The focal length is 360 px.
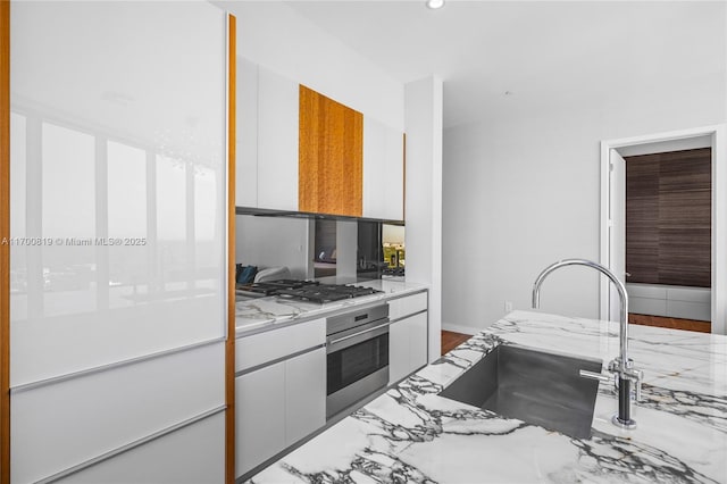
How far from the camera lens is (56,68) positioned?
109cm

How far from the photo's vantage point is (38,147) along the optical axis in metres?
1.06

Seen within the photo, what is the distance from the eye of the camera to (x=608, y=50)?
9.20 feet

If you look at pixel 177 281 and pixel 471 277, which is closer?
pixel 177 281

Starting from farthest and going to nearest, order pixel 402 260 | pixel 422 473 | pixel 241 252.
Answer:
pixel 402 260 → pixel 241 252 → pixel 422 473

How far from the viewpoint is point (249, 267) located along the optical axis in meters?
2.30

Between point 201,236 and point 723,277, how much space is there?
4127 mm

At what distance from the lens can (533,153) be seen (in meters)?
4.12

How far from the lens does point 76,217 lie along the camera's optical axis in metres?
1.13

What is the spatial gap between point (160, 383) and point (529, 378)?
4.46 feet

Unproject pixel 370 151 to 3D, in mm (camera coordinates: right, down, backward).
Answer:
(60, -731, -2951)

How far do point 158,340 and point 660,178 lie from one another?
707 cm

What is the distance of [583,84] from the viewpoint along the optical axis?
340cm

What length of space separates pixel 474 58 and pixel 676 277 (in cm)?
520

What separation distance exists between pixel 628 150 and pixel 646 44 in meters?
1.53

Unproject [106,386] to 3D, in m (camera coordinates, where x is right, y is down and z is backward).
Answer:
(-0.85, 0.48, -1.21)

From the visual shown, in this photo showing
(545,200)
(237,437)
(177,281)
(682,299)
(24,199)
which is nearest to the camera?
(24,199)

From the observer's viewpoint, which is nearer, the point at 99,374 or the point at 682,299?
the point at 99,374

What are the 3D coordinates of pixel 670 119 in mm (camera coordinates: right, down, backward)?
(2858, -1136, -3391)

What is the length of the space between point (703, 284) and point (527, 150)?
3814mm

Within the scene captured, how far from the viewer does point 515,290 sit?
4230 mm

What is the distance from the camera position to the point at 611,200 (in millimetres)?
3678

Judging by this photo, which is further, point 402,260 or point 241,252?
point 402,260
